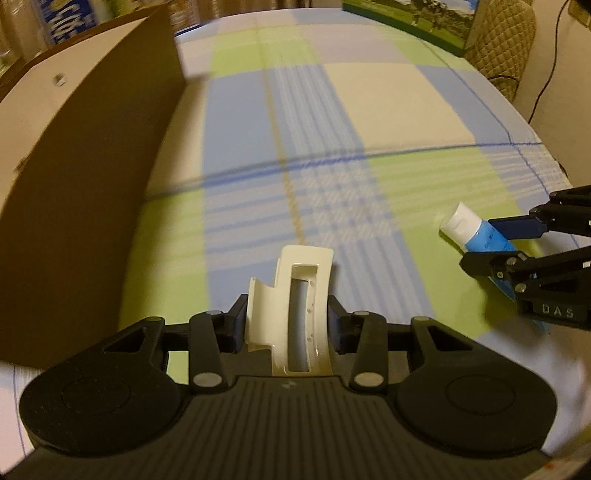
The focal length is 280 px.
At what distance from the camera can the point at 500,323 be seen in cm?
15.2

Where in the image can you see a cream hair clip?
(292, 310)

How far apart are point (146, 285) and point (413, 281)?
18.6cm

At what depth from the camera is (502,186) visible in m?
0.212

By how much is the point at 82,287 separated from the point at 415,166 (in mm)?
269

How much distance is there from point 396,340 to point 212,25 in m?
0.564

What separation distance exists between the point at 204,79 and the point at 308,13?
30.8cm

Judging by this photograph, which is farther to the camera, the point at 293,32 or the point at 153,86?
the point at 293,32

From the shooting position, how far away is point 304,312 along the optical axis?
0.144m

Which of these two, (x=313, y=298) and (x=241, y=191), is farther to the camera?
(x=241, y=191)

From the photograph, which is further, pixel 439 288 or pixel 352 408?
pixel 439 288

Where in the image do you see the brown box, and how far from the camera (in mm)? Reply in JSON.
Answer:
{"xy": [81, 177], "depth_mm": 126}

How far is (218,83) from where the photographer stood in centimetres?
28.7

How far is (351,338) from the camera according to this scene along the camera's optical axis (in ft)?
0.309

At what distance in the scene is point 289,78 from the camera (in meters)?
0.287

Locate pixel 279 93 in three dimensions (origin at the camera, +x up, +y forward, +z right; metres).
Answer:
(0.152, 0.272, -0.011)

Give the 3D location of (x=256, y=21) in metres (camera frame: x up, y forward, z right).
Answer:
(0.393, 0.395, -0.061)

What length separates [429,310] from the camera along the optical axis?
162mm

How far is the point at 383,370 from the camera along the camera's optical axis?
63 mm
